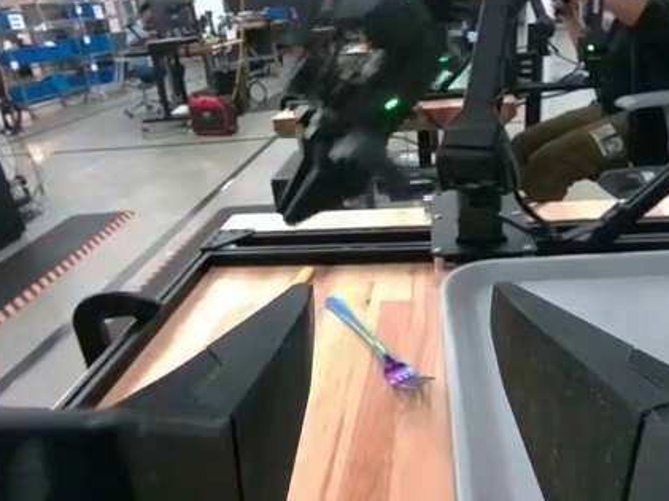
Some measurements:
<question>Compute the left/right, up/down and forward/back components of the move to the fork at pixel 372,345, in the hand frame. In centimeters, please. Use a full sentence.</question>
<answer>The move that takes the tool tip to the fork at pixel 372,345, in its own frame, is 0.2 cm to the left, 24.0 cm down and 34.5 cm forward.</answer>
